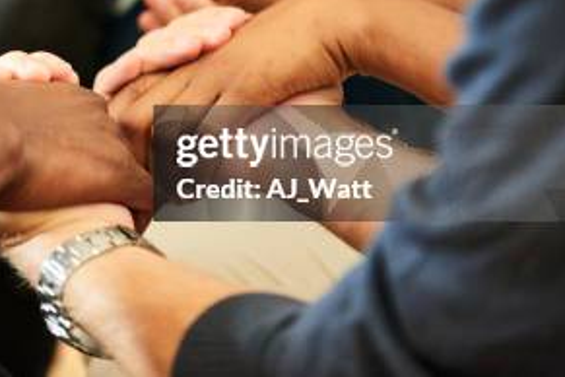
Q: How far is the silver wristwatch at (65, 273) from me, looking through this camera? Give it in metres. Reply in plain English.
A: 1.26 m, roughly.
